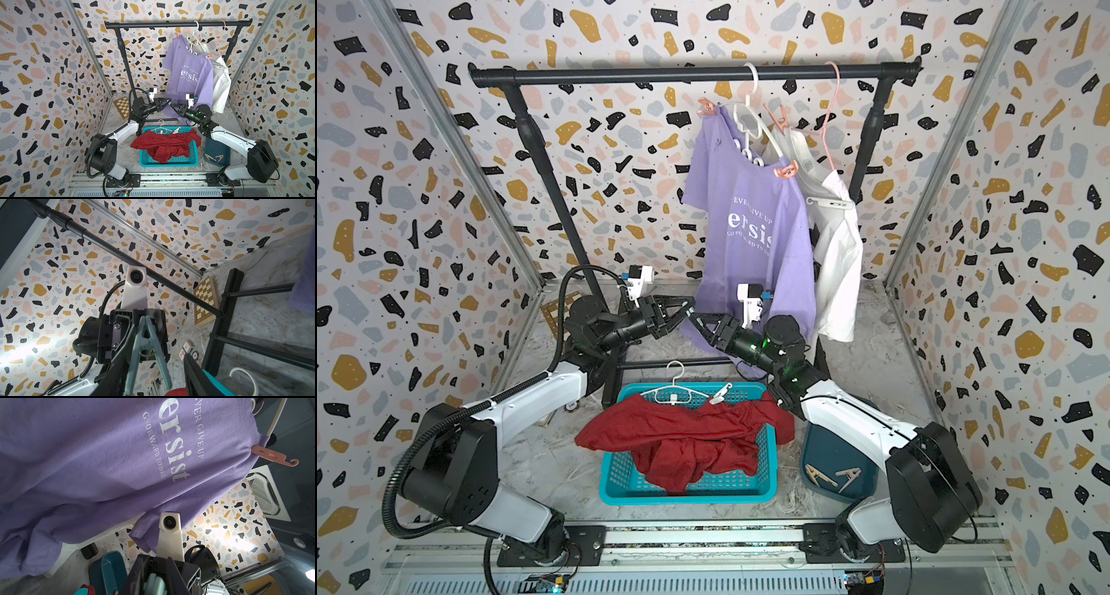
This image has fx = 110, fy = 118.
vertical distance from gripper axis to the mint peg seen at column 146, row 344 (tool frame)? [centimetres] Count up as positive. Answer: 1.2
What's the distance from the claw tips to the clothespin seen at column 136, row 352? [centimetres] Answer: 1.8
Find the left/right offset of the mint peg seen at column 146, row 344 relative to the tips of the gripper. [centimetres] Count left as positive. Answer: 0.8
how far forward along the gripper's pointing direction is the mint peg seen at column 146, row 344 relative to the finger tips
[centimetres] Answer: 0.5
